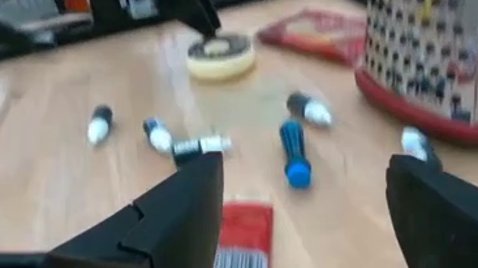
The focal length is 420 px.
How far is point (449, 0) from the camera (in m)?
0.28
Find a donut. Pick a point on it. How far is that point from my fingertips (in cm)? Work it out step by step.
Where the fingertips would meet: at (303, 166), depth ≈ 10.9 cm
Donut: at (222, 55), depth ≈ 47.3 cm
Ahead = object depth - fingertip depth = 47.3 - 10.9 = 36.4 cm
Right of the fingertips ≈ -5.6 cm
Down from the fingertips ≈ -6.3 cm
Distance = √(ahead² + right² + down²) = √(36.4² + (-5.6)² + (-6.3)²) = 37.4 cm
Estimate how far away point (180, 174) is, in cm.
8.9
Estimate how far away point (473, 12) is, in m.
0.28
